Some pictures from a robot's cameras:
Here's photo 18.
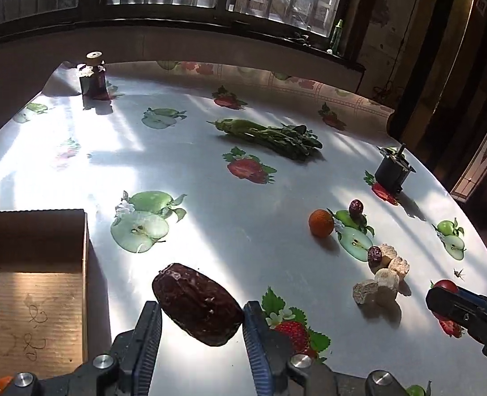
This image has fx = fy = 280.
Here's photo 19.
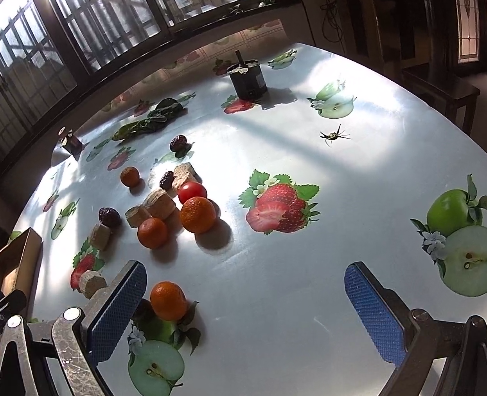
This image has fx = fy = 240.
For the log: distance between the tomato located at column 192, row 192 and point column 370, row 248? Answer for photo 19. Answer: ~17.8 cm
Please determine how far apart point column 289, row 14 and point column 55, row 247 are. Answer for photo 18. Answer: ~143.4 cm
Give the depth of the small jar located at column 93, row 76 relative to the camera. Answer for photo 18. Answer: ~47.2 cm
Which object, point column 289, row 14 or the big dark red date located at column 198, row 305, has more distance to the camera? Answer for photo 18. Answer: Point column 289, row 14
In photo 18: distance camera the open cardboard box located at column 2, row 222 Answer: ~18.8 cm
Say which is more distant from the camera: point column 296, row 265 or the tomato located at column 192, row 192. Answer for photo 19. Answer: The tomato located at column 192, row 192
